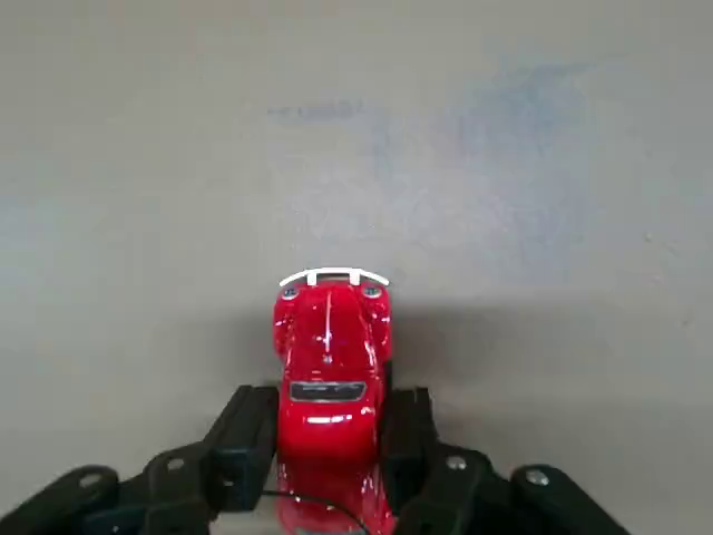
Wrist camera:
The brown tabletop @ (x=167, y=166) and the spot at pixel (x=149, y=49) sit about 52 mm from each other.
Looking through the camera, the brown tabletop @ (x=167, y=166) is about 186 mm away.
The distance between the lens and the spot at pixel (x=149, y=49) is 186 mm.
